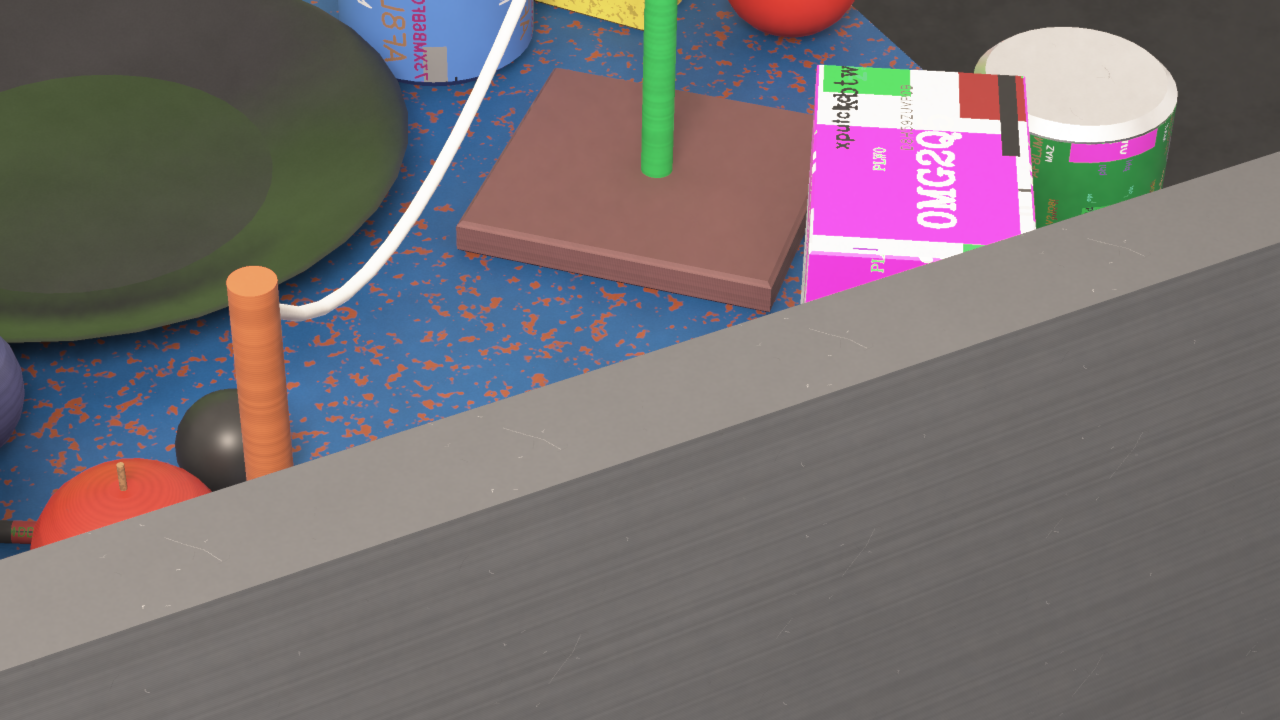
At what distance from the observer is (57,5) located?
1.16 meters

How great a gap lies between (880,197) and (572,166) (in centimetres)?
29.7

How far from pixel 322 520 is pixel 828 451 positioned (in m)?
0.08

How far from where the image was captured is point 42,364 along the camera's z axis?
998mm

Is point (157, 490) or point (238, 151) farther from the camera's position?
point (238, 151)

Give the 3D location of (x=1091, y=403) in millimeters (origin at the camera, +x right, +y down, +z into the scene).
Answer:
(71, 7, 415)

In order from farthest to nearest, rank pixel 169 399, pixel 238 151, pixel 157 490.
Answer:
1. pixel 238 151
2. pixel 169 399
3. pixel 157 490

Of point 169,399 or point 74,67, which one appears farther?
point 74,67

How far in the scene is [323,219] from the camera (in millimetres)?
1044

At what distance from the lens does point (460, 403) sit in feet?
3.23

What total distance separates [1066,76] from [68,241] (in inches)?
15.58

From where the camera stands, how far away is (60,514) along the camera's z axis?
0.85 meters

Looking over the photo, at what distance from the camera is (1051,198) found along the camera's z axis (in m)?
0.95

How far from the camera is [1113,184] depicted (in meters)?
0.95

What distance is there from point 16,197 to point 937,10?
1.48m

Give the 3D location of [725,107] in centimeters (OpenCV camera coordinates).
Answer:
(3.6, -10.6, 111.4)

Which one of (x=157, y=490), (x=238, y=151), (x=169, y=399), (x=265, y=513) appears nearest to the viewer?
(x=265, y=513)

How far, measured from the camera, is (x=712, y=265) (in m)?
1.03

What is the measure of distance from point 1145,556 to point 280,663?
159 mm

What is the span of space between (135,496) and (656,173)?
303 mm

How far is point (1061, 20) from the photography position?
242.5cm

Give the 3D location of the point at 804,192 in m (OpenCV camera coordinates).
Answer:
(0.066, -0.067, 1.067)
